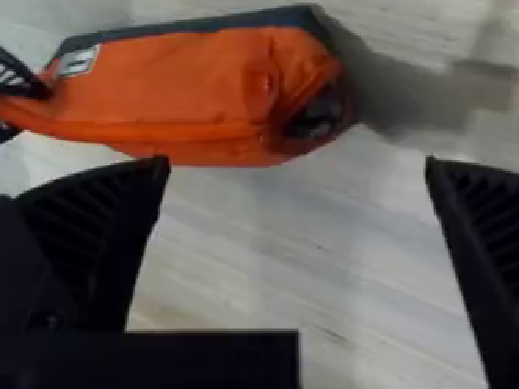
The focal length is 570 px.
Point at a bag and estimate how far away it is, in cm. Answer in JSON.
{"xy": [210, 93], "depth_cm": 28.2}
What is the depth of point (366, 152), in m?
0.343
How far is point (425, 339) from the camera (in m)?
0.360
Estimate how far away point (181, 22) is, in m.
0.370
